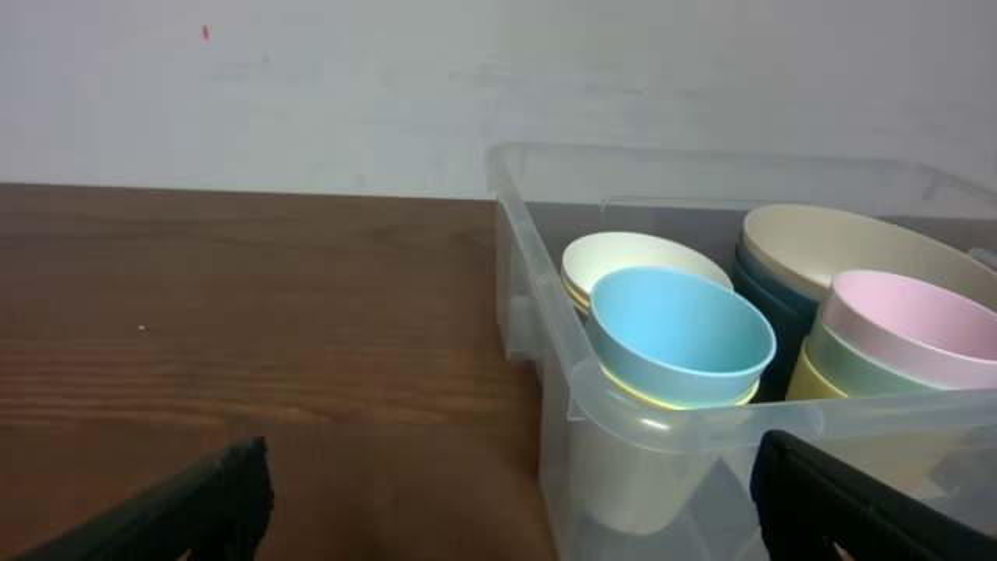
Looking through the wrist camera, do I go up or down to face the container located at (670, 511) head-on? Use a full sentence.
In this camera frame, the fingers aim at the container located at (670, 511) once they move down.
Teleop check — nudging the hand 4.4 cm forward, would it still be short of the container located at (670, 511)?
Yes.
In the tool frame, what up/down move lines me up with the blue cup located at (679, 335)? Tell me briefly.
Move 5.8 cm down.
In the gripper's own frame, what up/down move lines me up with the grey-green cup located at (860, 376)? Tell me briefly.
You'd move 6.4 cm down.
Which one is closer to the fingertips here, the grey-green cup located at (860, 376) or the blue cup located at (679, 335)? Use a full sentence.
When the grey-green cup located at (860, 376) and the blue cup located at (679, 335) are compared by distance to the fingertips, the closer is the blue cup.
